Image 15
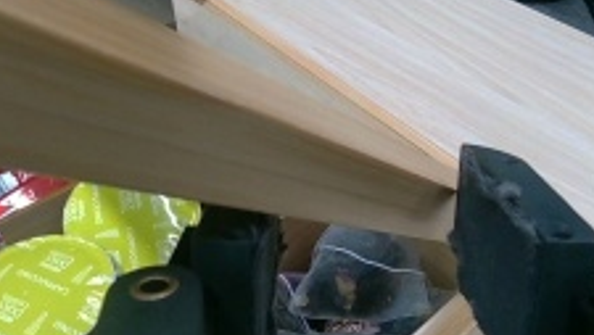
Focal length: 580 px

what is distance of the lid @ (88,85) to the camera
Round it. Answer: Around 2 in
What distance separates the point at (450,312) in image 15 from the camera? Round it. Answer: Around 8 in
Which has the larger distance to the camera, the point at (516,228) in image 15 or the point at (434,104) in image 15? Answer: The point at (434,104) in image 15
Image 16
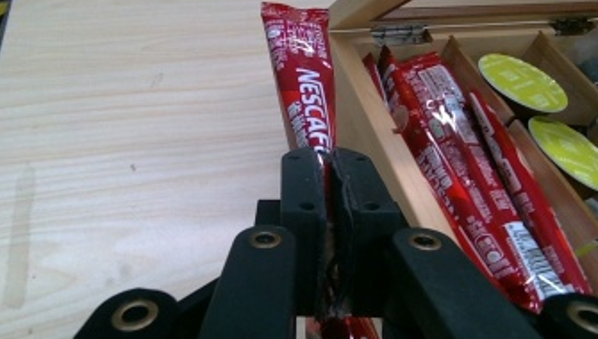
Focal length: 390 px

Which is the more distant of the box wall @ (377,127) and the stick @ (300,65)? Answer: The box wall
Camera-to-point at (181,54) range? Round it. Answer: Around 12 in
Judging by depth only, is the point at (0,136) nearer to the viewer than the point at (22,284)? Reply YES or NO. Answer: NO
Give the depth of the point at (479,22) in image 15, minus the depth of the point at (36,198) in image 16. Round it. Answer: 9 in
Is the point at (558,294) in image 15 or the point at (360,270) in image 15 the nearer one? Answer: The point at (558,294) in image 15
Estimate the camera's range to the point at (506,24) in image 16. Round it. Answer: Around 10 in
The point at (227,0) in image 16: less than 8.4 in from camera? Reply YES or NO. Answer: NO
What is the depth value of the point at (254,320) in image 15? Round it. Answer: Around 3 in
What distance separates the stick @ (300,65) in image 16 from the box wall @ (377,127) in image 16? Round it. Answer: Around 3 in
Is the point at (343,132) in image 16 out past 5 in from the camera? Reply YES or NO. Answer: YES
